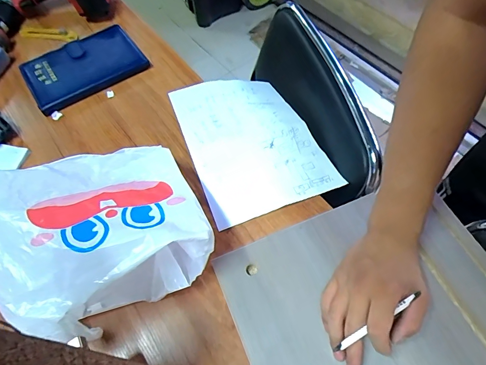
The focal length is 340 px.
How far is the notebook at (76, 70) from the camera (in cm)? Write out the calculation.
Endpoints: (30, 92), (134, 43)
True size: about 22.1 cm
Apparent size = sqrt((134 - 30)^2 + (92 - 43)^2) = 115 px
Distance = focal length * true size / apparent size = 340 * 22.1 / 115 = 65.3 cm
